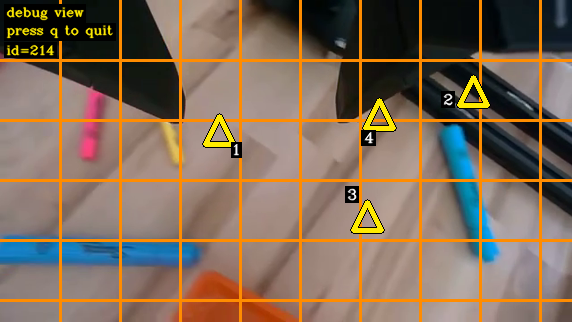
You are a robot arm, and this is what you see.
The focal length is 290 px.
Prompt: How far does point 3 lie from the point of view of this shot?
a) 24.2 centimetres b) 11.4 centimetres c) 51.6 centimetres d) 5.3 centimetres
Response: a) 24.2 centimetres

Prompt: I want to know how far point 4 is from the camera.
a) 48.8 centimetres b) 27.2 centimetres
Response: b) 27.2 centimetres

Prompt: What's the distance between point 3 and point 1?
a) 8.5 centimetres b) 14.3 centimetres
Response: b) 14.3 centimetres

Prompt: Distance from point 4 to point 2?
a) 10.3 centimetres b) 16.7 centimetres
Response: a) 10.3 centimetres

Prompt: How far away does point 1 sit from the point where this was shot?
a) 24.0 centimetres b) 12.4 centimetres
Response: a) 24.0 centimetres

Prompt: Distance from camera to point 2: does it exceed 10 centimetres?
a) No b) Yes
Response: b) Yes

